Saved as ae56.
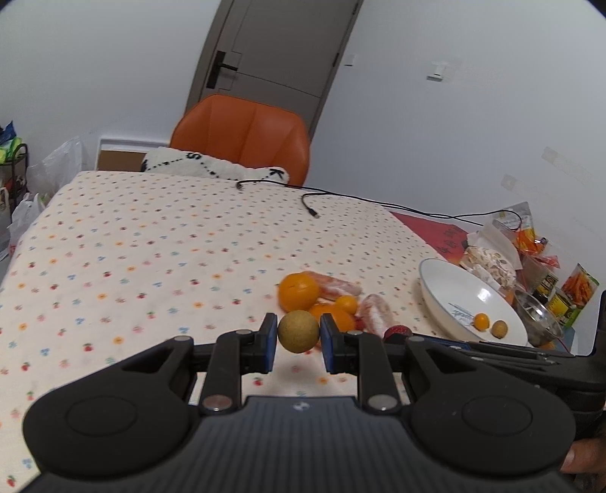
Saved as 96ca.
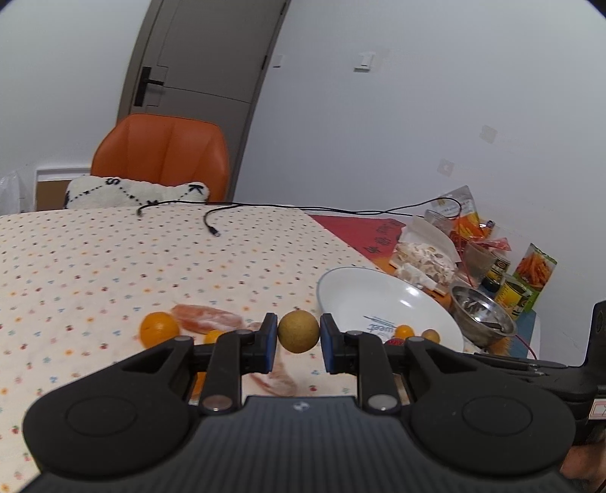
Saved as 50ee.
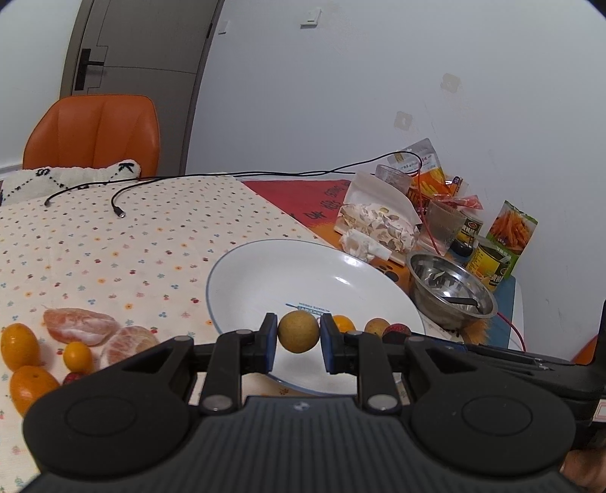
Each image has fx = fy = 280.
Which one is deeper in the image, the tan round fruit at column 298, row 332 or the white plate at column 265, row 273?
white plate
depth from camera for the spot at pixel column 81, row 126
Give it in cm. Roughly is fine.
60
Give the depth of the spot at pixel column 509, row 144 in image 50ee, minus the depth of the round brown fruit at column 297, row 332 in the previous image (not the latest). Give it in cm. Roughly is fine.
43
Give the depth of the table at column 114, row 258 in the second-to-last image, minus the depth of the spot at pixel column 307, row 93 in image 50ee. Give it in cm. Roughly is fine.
-66
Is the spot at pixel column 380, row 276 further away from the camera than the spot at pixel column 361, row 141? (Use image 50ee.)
nope
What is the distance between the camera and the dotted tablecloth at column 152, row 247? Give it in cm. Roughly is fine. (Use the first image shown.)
28
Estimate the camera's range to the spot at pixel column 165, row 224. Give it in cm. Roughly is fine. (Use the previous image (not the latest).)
44
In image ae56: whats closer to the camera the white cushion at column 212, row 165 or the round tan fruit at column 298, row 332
round tan fruit
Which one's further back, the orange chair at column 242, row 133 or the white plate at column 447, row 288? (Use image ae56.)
orange chair
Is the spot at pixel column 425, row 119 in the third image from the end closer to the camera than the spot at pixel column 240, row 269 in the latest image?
nope
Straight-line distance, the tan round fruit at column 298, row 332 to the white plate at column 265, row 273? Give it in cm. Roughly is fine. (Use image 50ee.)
16
